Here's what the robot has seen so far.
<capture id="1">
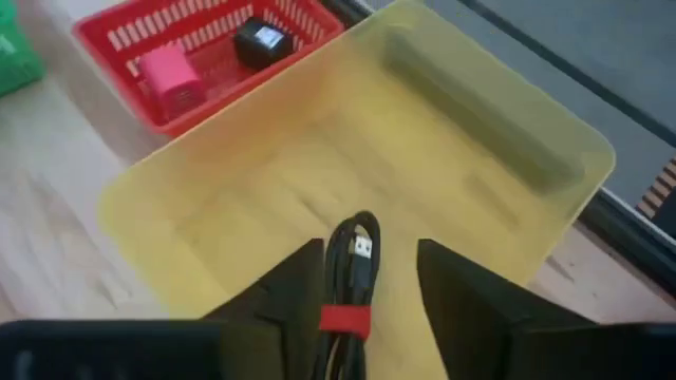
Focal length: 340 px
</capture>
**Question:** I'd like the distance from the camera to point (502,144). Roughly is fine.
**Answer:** Approximately 27 cm.

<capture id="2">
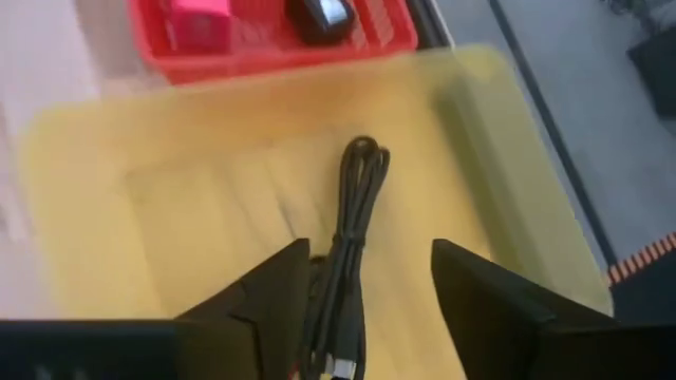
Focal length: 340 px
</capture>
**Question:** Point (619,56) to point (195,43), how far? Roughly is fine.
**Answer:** Approximately 257 cm.

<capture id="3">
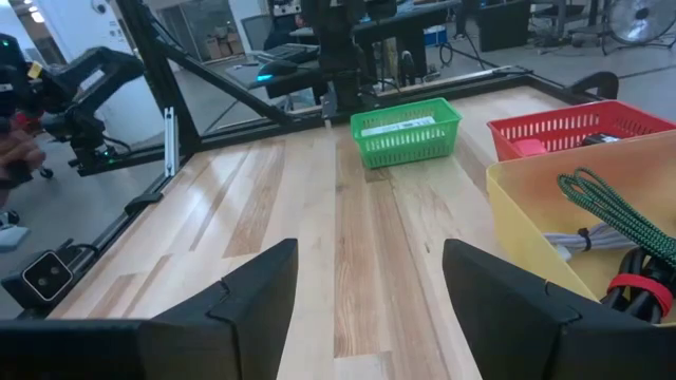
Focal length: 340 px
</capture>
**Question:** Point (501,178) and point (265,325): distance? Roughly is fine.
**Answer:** Approximately 30 cm.

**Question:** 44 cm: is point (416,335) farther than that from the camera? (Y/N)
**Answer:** N.

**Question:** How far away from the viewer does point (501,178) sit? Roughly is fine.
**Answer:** Approximately 32 cm.

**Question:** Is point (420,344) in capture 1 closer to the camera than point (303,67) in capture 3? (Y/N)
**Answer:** Y.

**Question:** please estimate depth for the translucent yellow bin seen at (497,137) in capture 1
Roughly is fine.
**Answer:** Approximately 27 cm.

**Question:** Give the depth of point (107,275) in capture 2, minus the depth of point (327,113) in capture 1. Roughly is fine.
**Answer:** -11 cm.

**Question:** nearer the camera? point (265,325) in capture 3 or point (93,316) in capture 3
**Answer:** Point (265,325) in capture 3.

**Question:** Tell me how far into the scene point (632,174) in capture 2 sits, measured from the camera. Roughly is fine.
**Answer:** Approximately 175 cm.

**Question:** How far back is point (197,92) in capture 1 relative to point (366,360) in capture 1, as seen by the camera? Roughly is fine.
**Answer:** Approximately 6 cm.

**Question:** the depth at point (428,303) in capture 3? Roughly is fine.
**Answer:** Approximately 28 cm.

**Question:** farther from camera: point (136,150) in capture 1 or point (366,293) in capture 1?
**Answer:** Point (136,150) in capture 1.

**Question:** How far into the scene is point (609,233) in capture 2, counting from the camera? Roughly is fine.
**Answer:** Approximately 158 cm.

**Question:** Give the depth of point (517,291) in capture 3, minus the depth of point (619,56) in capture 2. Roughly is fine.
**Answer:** -191 cm.

